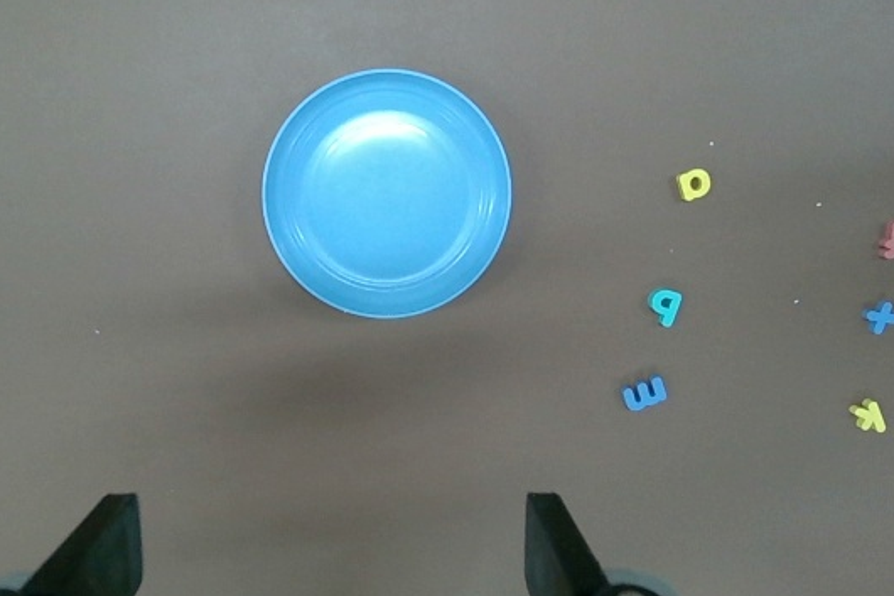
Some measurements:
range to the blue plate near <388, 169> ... 532mm
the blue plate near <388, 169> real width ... 197mm
